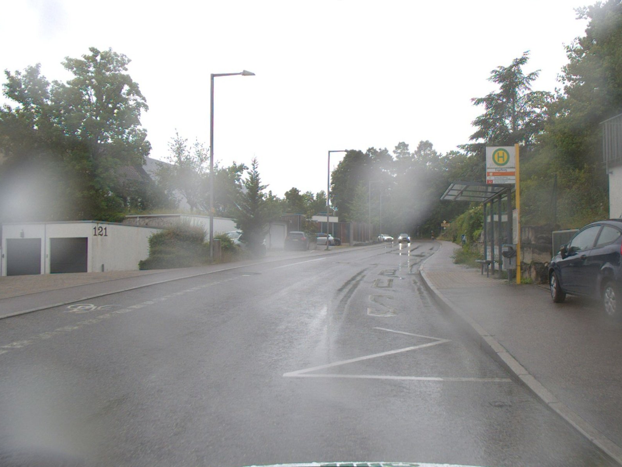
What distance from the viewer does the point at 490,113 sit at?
182 ft

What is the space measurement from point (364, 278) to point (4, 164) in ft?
90.2

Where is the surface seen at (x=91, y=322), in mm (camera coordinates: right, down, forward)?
(-3540, 1369, 10325)

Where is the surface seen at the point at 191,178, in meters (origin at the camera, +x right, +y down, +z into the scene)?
(-8.58, -3.77, 45.42)

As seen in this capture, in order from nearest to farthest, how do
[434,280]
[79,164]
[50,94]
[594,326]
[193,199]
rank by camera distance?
[594,326] < [434,280] < [79,164] < [50,94] < [193,199]

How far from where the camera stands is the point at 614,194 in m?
13.3

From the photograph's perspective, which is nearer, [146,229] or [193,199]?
[146,229]

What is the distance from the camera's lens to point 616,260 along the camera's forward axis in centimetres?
897

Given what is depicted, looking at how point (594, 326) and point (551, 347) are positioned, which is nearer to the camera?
point (551, 347)

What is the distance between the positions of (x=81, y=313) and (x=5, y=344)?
3.01 metres

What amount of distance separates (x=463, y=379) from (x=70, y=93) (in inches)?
1382

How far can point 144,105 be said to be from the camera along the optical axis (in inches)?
1527

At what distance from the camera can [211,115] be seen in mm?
27849

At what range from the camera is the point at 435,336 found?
928 cm

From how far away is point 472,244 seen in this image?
3360 centimetres

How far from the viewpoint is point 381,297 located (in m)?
15.0

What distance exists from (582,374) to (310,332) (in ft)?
14.2

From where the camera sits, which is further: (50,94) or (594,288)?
(50,94)

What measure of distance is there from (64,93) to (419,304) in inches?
1275

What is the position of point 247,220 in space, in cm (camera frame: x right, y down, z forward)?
(-347, -68, 3420)

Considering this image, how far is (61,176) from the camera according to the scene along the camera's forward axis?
1572 inches

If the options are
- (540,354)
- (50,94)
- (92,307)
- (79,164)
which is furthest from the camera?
(50,94)

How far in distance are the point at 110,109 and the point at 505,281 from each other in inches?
1131
